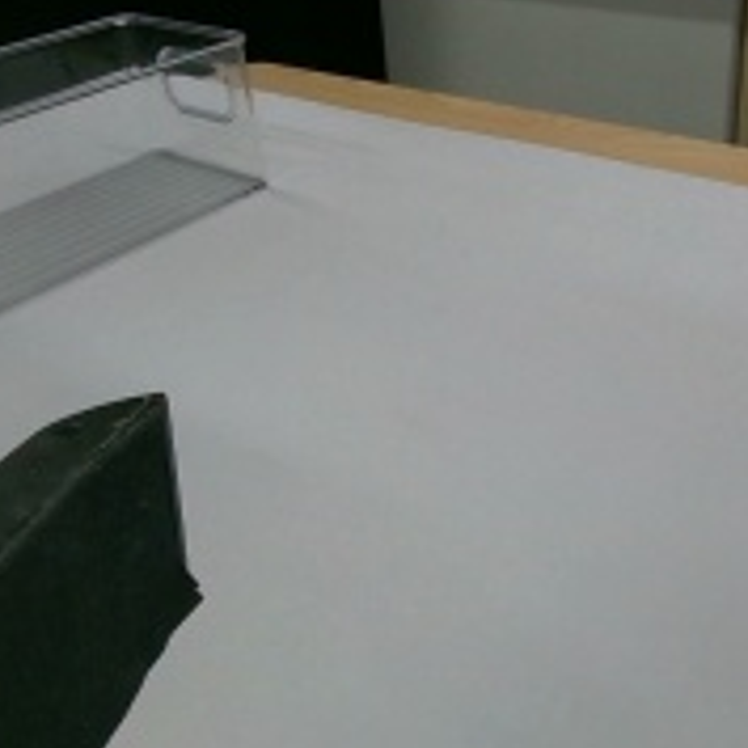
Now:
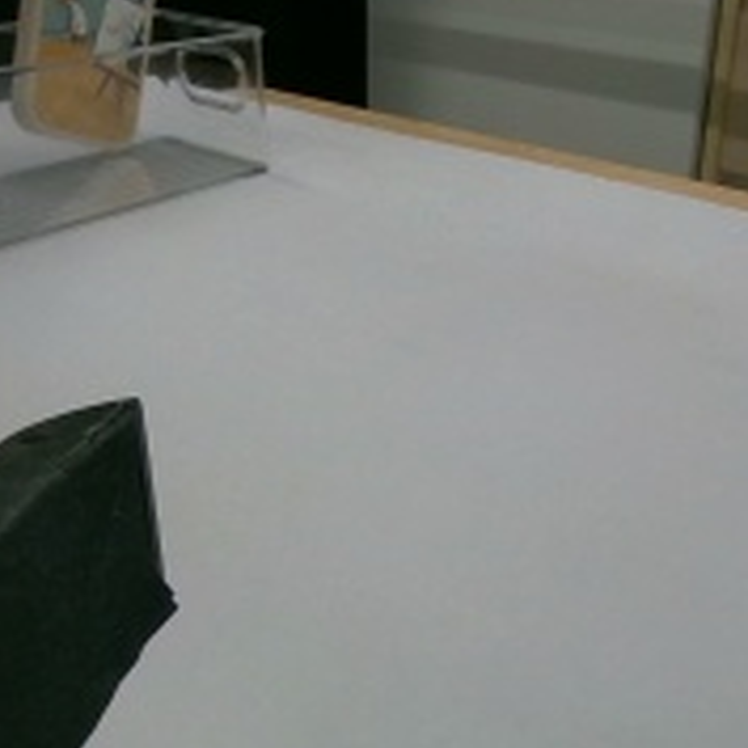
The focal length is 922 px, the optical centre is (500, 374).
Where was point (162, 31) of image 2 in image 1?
[143, 45]
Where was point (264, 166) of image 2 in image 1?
[263, 181]
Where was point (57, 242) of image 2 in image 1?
[48, 299]
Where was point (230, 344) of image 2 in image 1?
[229, 425]
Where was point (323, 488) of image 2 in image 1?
[330, 622]
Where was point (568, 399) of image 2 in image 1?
[598, 476]
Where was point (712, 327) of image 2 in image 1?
out of view
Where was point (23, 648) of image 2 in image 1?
on the gripper
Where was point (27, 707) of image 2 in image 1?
on the gripper
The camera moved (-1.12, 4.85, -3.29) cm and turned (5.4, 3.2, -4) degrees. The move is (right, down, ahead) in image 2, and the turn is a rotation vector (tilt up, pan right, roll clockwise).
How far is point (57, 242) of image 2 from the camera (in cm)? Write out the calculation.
In image 1: (48, 299)
Lens distortion: small
Without the rotation = (48, 299) rotated by (-5.4, -3.2, 4) degrees = (-12, 351)
Shift in y = 351 − 242 = 109 px
Pixels from centre = 351 − 374 = -23 px
Depth = (focal length × move down − pixels from centre × move ahead) ÷ shift = (922 × 4.85 − (-23) × (-3.29)) ÷ 109 = (4471.7 − 75.67) ÷ 109 = 4396.03 ÷ 109 = 40.3 cm
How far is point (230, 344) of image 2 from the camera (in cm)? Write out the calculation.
In image 1: (229, 425)
Lens distortion: small
Without the rotation = (229, 425) rotated by (-5.4, -3.2, 4) degrees = (163, 493)
Shift in y = 493 − 344 = 149 px
Pixels from centre = 493 − 374 = 119 px
Depth = (focal length × move down − pixels from centre × move ahead) ÷ shift = (922 × 4.85 − 119 × (-3.29)) ÷ 149 = (4471.7 − (-391.51)) ÷ 149 = 4863.21 ÷ 149 = 32.6 cm
